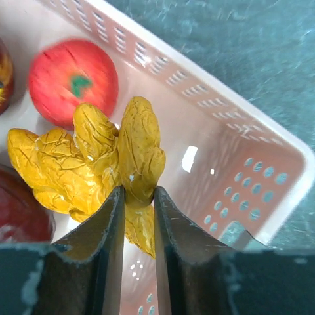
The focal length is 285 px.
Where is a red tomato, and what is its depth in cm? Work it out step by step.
Location: (72, 72)
Opposite edges: (31, 96), (115, 69)
Span in pixels = sqrt((115 - 31)^2 + (96 - 69)^2) = 88 px
Real span: about 5.9 cm
Depth = focal length * real span / span in pixels = 285 * 5.9 / 88 = 19.1 cm
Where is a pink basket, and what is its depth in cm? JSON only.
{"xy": [281, 154], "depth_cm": 19.2}
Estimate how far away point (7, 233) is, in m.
0.188
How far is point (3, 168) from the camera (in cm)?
20.4
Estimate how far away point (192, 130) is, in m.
0.245
